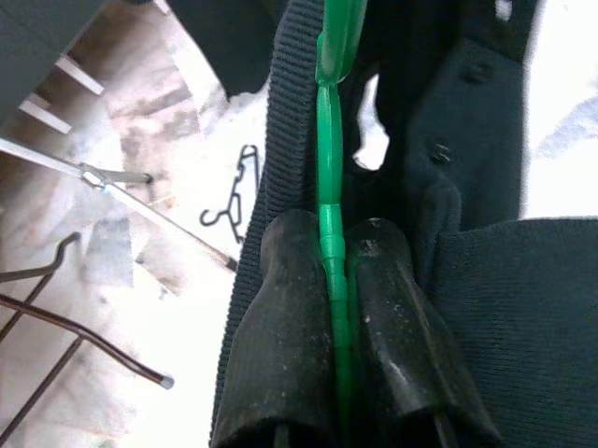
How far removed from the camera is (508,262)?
3.37 inches

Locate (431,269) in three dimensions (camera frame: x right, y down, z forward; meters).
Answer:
(0.034, 0.011, 0.096)

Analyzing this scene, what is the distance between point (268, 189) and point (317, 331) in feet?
0.169

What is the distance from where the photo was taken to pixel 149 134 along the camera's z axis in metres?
1.178

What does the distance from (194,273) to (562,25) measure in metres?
1.007

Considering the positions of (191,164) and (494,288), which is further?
(191,164)

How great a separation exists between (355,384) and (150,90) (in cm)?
137.3

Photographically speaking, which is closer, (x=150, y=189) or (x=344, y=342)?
(x=344, y=342)

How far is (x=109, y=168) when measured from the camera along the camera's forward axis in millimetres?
1201

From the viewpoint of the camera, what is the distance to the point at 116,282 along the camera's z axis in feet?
3.412

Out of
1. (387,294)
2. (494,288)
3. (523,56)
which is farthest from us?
(523,56)

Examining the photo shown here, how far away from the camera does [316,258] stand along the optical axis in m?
0.076

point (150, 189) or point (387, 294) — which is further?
point (150, 189)

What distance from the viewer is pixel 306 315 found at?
6.1 centimetres

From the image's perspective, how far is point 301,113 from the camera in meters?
0.092

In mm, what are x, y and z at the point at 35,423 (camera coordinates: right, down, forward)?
(-701, 527, 1008)

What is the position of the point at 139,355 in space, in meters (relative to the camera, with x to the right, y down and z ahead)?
(-0.398, 0.325, 0.946)

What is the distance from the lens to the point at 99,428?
930 mm

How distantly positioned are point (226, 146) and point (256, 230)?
969 mm

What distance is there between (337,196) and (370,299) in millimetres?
30

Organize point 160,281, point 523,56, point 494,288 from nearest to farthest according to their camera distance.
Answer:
point 494,288 < point 523,56 < point 160,281

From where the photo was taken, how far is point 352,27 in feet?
0.230

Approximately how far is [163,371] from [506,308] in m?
0.963
